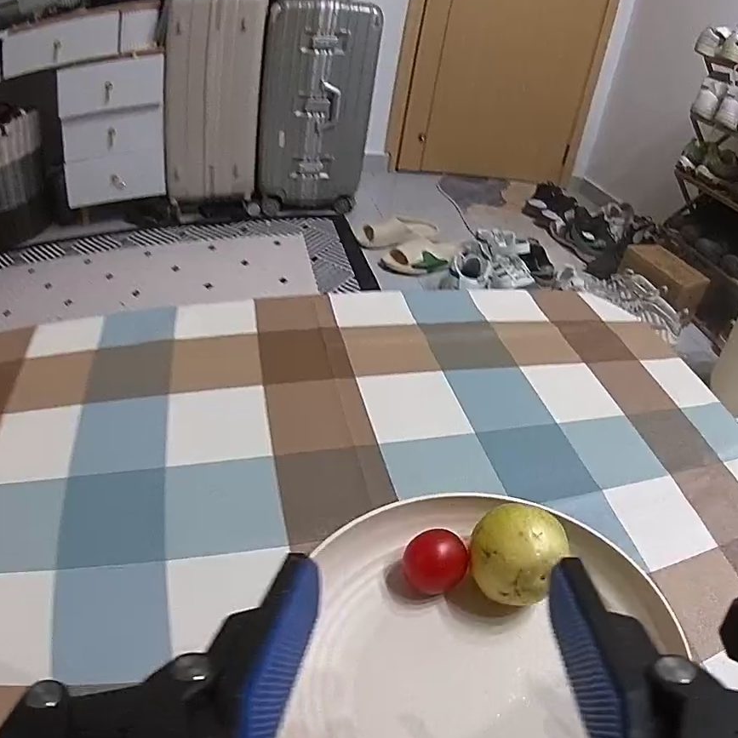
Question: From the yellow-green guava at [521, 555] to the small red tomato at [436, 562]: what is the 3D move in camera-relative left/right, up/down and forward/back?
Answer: 3.7 cm to the left, 0.6 cm down, 1.2 cm forward

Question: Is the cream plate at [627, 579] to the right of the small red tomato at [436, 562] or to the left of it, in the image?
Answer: right

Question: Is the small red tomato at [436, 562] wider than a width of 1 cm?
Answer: yes

